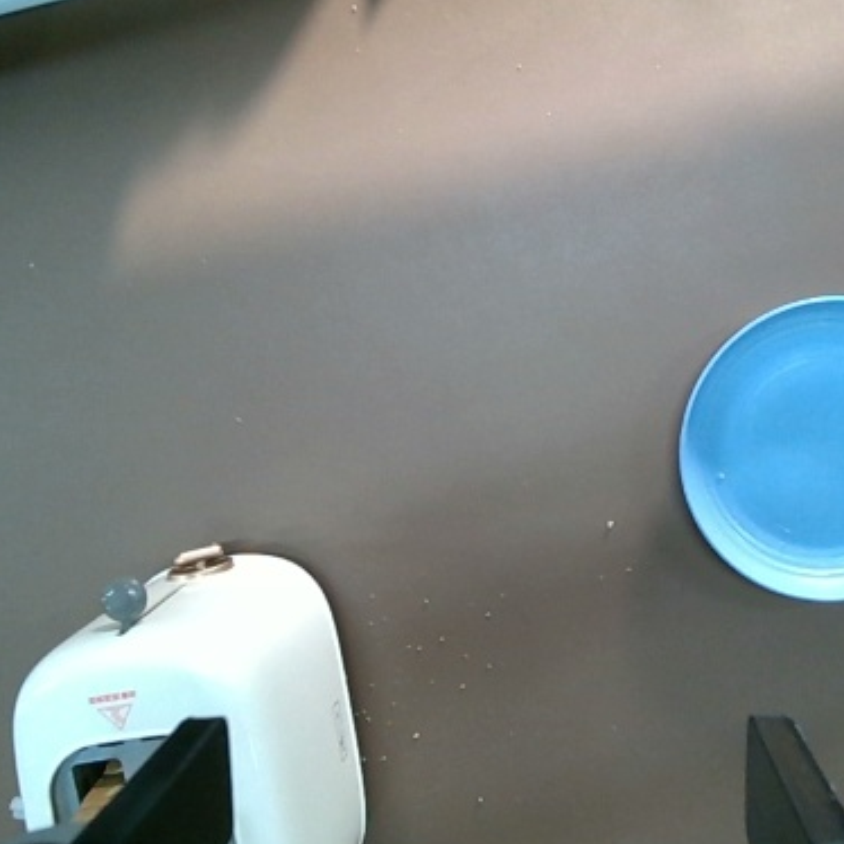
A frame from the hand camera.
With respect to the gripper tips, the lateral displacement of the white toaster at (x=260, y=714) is 13.6 centimetres to the left.
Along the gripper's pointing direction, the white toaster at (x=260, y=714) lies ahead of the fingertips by 27.0 centimetres.
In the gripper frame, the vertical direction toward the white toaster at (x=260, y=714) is down.
